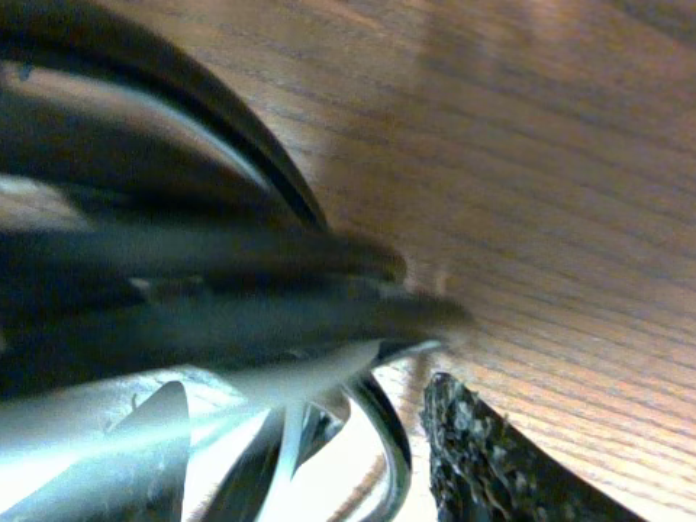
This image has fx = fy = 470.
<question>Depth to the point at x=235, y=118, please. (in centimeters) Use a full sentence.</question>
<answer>Looking through the camera, the point at x=235, y=118 is about 9.4 centimetres away.</answer>
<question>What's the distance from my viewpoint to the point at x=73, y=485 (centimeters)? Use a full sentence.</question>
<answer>The range from the camera to the point at x=73, y=485 is 5.7 centimetres.</answer>
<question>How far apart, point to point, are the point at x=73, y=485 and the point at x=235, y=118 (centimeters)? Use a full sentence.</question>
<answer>In the real scene, the point at x=73, y=485 and the point at x=235, y=118 are separated by 7.0 centimetres, point to point.</answer>
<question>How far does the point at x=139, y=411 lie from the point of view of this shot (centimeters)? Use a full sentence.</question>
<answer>The distance from the camera to the point at x=139, y=411 is 7.8 centimetres.</answer>
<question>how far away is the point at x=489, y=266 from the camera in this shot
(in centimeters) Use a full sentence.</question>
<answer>Relative to the camera, the point at x=489, y=266 sits at a depth of 10.5 centimetres.</answer>
